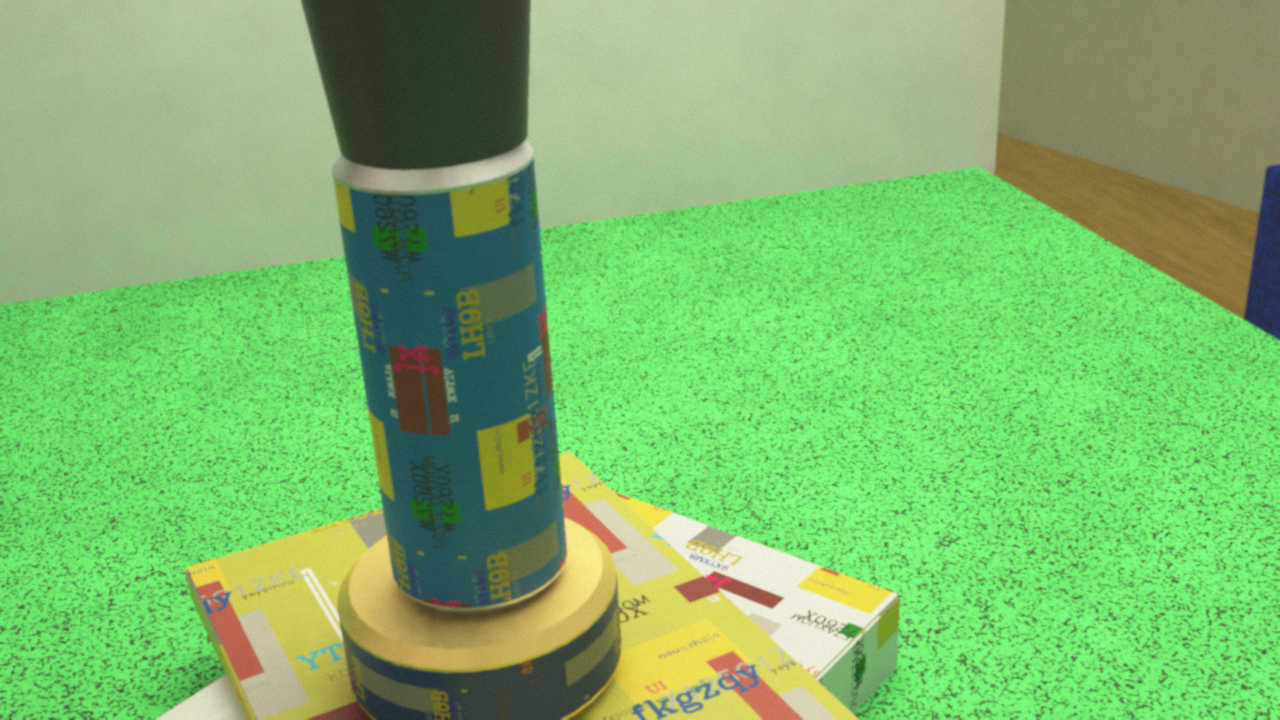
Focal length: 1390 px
Jaw opening for the can at (457, 376)? Measure in inches. Leave out the unit. Answer: 2.0
